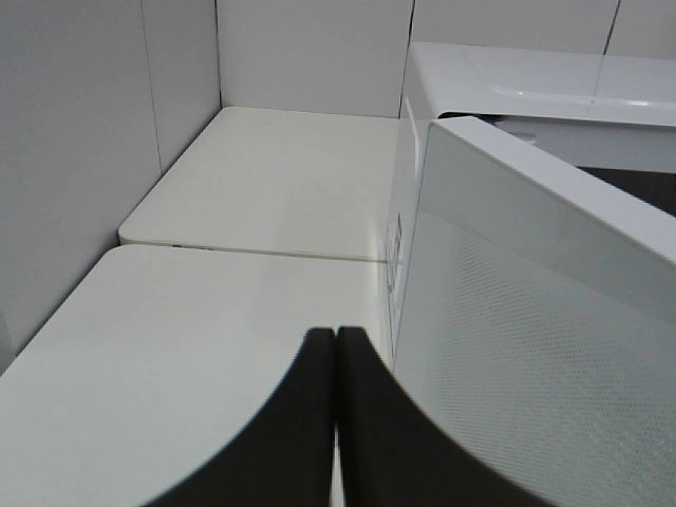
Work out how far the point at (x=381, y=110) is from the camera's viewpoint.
about 102.2 cm

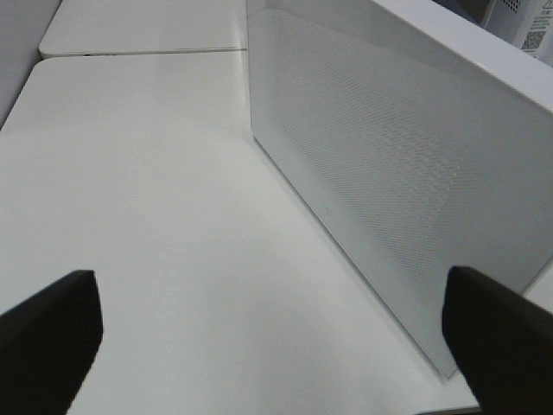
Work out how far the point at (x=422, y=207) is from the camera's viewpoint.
about 28.0 cm

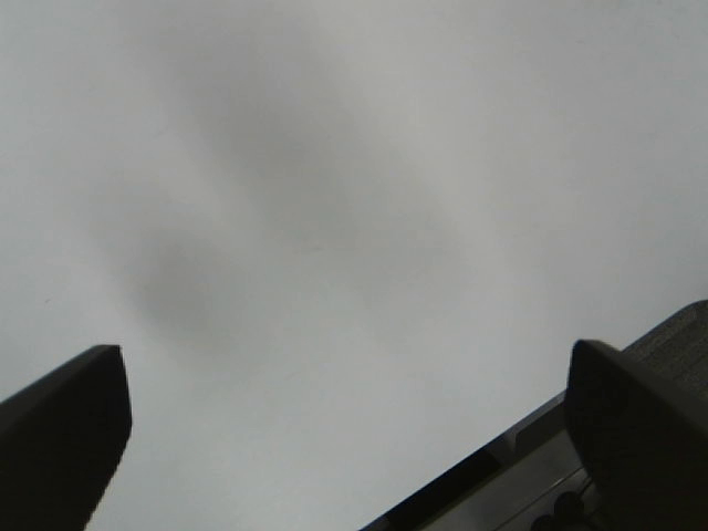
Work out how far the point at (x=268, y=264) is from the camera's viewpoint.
about 26.8 cm

